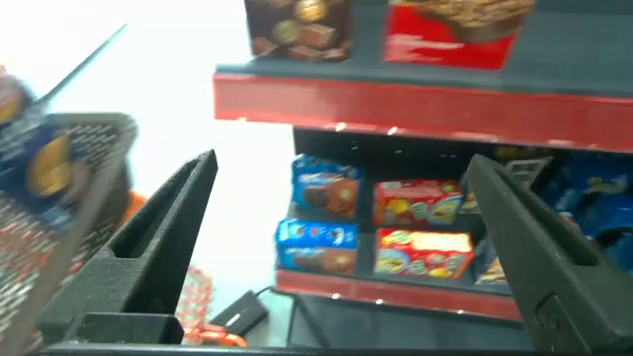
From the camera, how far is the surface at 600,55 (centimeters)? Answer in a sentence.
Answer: The depth of the surface at 600,55 is 25.3 cm.
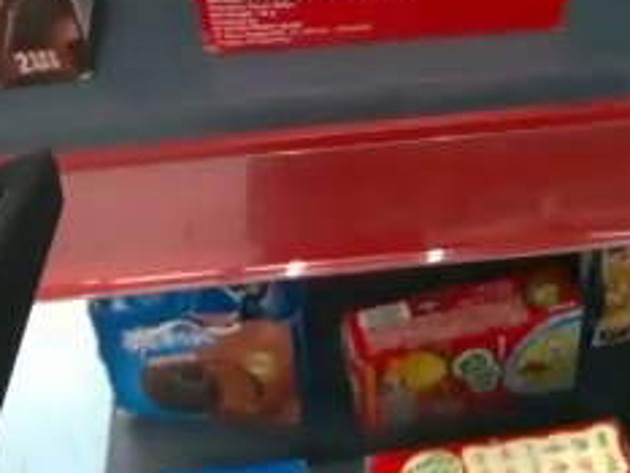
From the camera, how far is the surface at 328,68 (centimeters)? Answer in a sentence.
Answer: The depth of the surface at 328,68 is 20.4 cm.
